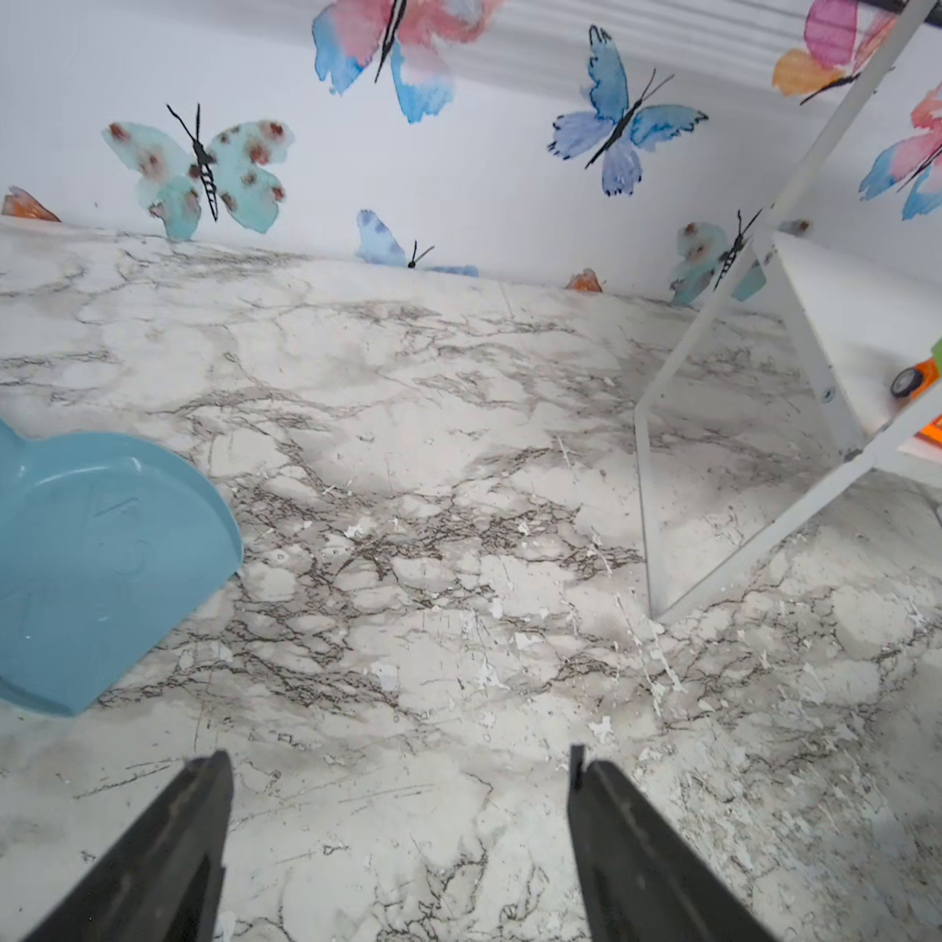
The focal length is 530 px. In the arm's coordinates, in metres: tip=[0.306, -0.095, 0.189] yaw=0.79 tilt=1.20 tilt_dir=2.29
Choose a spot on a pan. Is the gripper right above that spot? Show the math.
Pan: pixel (75, 571)
Where the gripper would land: (318, 893)
Error right in the image ≈ -0.144 m
Error up in the image ≈ 0.129 m
Image right, in the arm's axes = (cos(yaw), sin(yaw)) = (cos(0.79), sin(0.79)) = (0.704, 0.710)
Image up, in the arm's axes = (-sin(yaw), cos(yaw)) = (-0.710, 0.704)
Move = error right × image right + error up × image up = -0.144 × (0.704, 0.710) + 0.129 × (-0.710, 0.704) = (-0.193, -0.011) m
New position = tip + move = (0.306, -0.095) + (-0.193, -0.011) = (0.113, -0.106) m
Length of the move = √((-0.193)² + (-0.011)²) = 0.193 m
Lined up (within 0.02 m)? 0.193 ≥ 0.02, so no
